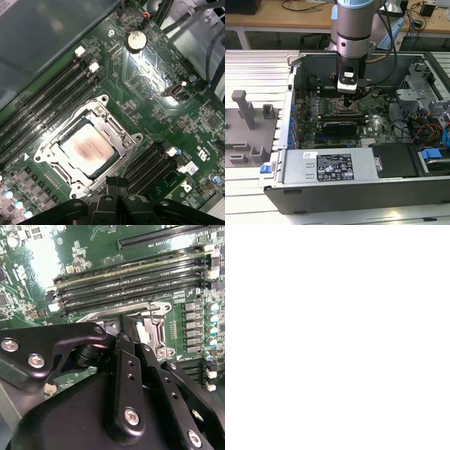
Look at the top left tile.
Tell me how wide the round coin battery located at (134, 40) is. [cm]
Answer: 2.3
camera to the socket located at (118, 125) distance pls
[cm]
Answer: 19.8
